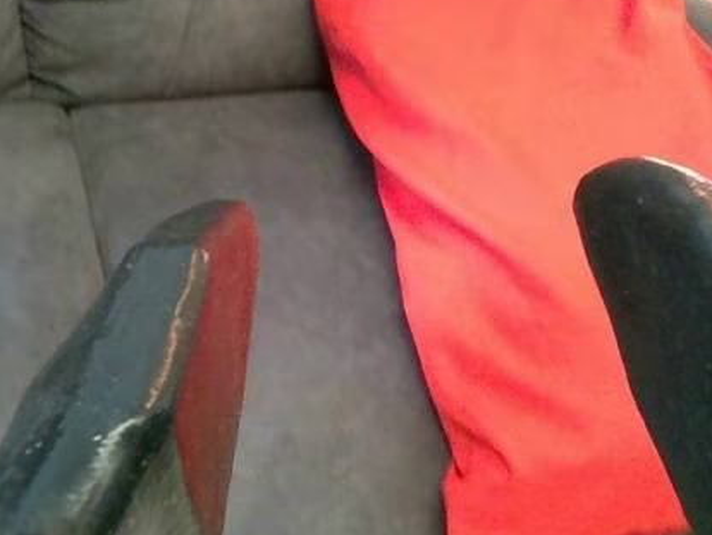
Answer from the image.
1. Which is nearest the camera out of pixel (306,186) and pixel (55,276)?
Pixel (55,276)
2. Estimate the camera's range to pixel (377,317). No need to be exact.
48 cm
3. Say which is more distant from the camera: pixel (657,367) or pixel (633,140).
Pixel (633,140)
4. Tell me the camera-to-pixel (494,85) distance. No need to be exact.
50 cm
